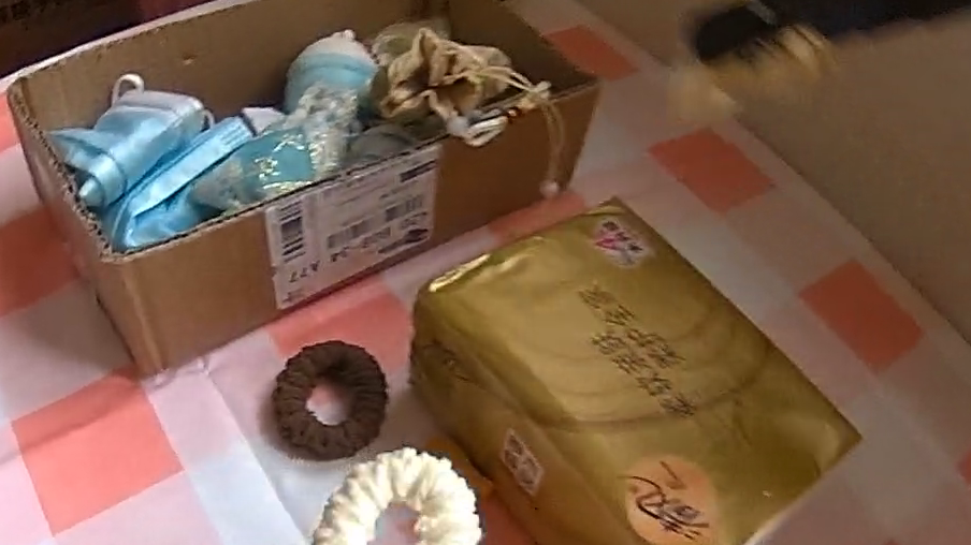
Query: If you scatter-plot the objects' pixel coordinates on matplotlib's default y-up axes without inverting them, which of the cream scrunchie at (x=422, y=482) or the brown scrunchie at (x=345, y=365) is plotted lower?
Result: The brown scrunchie
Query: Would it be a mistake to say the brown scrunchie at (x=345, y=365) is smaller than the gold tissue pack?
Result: No
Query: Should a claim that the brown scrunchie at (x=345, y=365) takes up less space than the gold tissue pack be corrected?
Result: No
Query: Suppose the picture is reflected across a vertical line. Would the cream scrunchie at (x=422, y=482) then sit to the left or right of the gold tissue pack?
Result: Right
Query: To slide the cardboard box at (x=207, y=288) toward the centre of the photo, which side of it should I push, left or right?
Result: Left
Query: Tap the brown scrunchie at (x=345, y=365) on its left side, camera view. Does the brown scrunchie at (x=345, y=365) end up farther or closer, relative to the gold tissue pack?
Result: Closer
